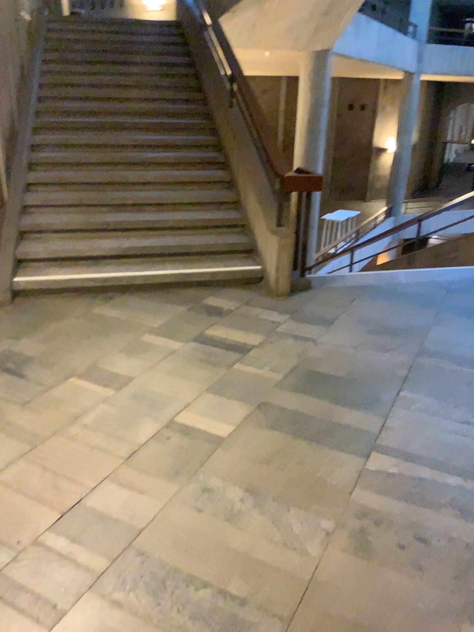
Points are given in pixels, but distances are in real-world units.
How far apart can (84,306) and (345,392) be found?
6.68 ft

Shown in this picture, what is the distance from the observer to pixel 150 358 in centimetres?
313

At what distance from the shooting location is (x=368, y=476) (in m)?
2.18

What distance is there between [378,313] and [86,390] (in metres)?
2.16

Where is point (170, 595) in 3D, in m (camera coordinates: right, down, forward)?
(-0.20, 0.89, 1.64)

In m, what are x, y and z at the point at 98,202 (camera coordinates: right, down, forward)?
(-1.24, -0.96, 4.75)

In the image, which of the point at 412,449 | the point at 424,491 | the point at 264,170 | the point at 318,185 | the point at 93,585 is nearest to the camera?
the point at 93,585

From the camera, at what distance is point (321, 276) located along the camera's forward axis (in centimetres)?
456

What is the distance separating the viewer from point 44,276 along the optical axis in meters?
4.05

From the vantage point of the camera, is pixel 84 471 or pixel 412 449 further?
pixel 412 449

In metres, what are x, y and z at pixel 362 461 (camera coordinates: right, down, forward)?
(0.55, 0.66, 2.27)

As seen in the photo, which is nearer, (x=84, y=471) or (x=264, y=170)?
(x=84, y=471)

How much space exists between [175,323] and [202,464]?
4.96ft

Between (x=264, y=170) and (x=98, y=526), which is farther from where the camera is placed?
(x=264, y=170)

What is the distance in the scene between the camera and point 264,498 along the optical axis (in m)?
2.05

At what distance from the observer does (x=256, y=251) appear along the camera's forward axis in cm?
444

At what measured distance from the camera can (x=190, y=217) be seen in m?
4.80

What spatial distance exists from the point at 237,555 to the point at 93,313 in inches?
91.6

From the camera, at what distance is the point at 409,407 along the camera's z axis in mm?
2672

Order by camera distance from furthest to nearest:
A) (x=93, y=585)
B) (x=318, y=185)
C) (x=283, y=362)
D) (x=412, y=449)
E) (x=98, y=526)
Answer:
(x=318, y=185)
(x=283, y=362)
(x=412, y=449)
(x=98, y=526)
(x=93, y=585)

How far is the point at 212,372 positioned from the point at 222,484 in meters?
0.94

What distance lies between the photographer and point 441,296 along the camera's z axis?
13.6 ft

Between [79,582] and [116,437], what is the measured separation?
777mm
